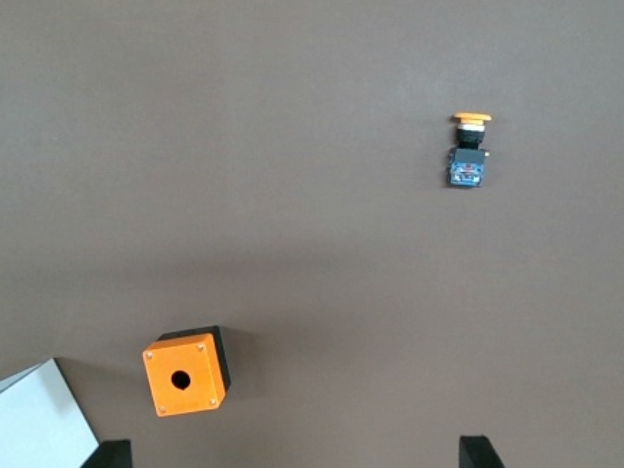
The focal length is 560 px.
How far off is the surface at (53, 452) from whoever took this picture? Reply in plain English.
605 millimeters.
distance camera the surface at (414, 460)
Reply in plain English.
Around 661 millimeters.
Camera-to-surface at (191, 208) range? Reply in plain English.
It's about 643 millimeters away.
